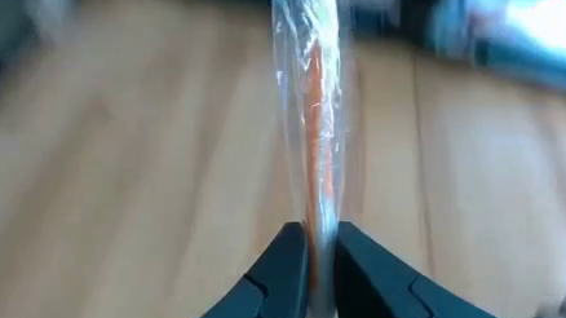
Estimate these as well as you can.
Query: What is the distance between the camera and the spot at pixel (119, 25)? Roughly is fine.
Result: about 40 cm
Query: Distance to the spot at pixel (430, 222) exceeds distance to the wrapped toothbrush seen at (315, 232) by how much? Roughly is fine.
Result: about 23 cm
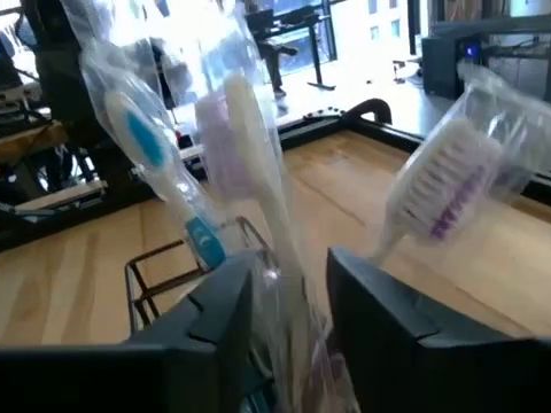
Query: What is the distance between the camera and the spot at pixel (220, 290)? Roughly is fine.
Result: about 8 cm
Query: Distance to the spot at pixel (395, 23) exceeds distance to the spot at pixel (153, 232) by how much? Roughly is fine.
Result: about 397 cm
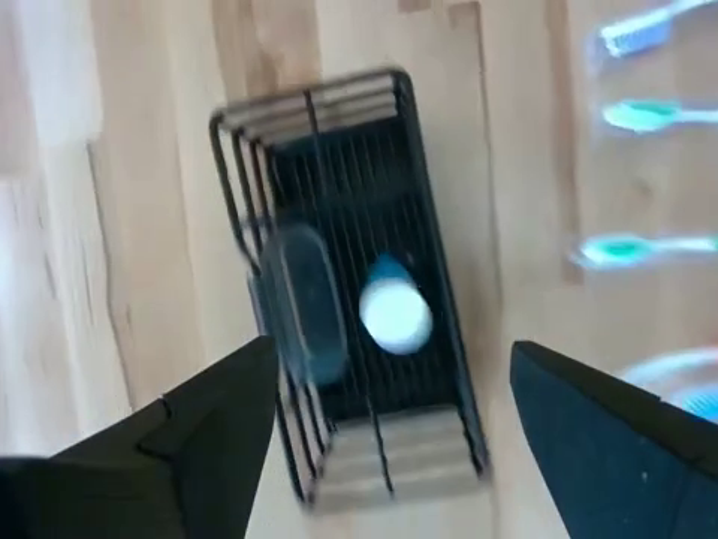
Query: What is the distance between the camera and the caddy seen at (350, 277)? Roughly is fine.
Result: about 31 cm
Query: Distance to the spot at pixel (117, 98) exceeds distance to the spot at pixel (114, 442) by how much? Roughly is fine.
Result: about 27 cm
